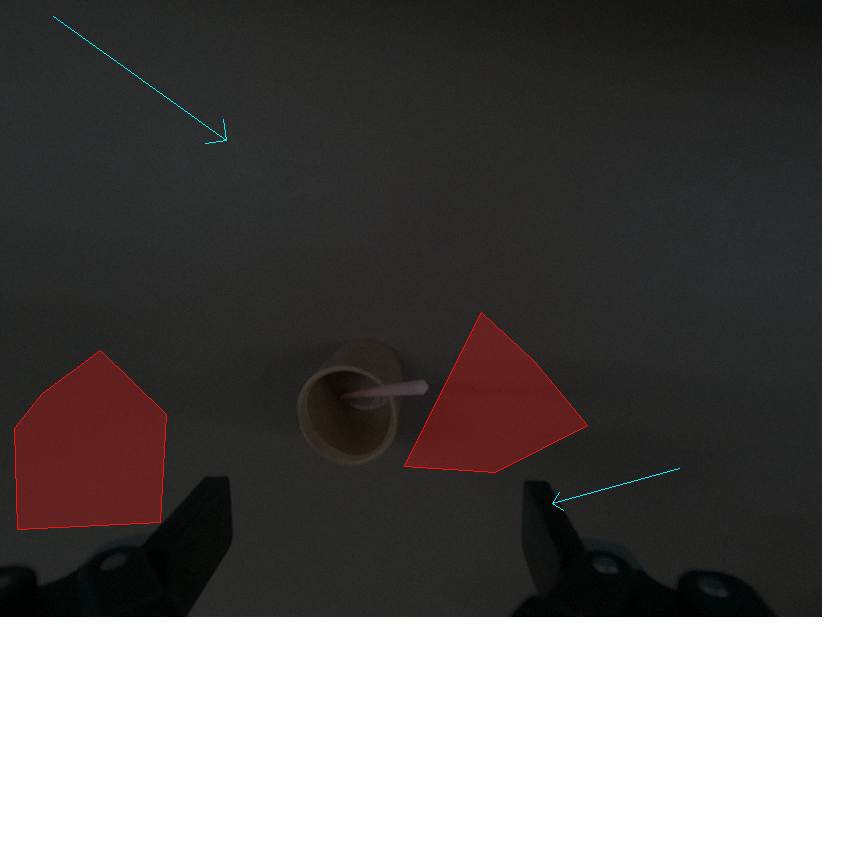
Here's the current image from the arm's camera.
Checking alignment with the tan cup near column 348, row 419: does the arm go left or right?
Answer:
To line up with the tan cup near column 348, row 419, the gripper must shift left.
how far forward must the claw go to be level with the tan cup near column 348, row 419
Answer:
Measured along the approach axis, the fingertips are short of the tan cup near column 348, row 419 by 12.1 in.
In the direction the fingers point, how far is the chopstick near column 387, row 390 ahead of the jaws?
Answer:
The along-axis distance from the fingertips to the chopstick near column 387, row 390 works out to 8.0 in.
